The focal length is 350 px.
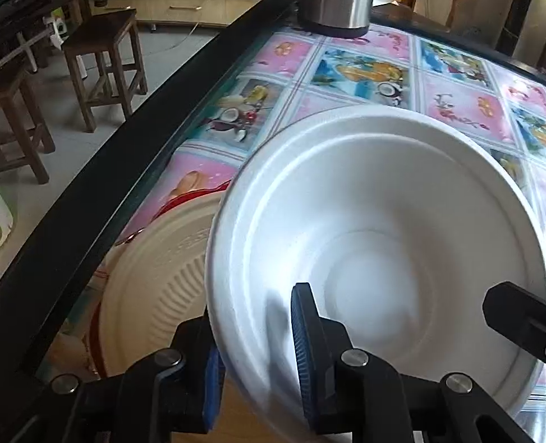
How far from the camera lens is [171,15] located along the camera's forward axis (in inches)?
77.31

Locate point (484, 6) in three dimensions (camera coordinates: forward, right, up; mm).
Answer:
(1672, 1447, 1417)

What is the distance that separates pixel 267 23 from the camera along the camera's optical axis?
50.1 centimetres

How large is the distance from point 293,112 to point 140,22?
92.13 inches

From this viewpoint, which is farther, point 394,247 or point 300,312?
point 394,247

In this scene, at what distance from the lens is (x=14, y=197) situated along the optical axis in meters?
1.168

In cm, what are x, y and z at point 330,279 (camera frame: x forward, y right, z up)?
(14.1, 2.4, -2.4)

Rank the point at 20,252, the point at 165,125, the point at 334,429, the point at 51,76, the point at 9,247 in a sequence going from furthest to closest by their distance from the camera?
1. the point at 51,76
2. the point at 9,247
3. the point at 165,125
4. the point at 20,252
5. the point at 334,429

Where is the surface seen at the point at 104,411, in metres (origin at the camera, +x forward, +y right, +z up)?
(0.063, -0.037, -0.043)

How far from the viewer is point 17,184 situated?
1.215 m

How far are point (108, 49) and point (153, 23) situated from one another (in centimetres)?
120.2

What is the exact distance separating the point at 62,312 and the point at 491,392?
254 mm

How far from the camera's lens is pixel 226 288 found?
9.2cm

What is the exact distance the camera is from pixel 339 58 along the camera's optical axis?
1.450 ft

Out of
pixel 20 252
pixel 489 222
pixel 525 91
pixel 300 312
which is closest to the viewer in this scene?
pixel 300 312

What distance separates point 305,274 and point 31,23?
1.693 m

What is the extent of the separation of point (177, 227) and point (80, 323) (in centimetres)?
11.0

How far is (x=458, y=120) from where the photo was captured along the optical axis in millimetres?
371

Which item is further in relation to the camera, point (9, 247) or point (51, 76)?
point (51, 76)

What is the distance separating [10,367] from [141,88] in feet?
5.423

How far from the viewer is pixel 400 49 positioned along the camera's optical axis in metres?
0.485

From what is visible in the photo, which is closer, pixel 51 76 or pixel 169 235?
pixel 169 235

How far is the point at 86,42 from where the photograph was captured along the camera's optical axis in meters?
1.090
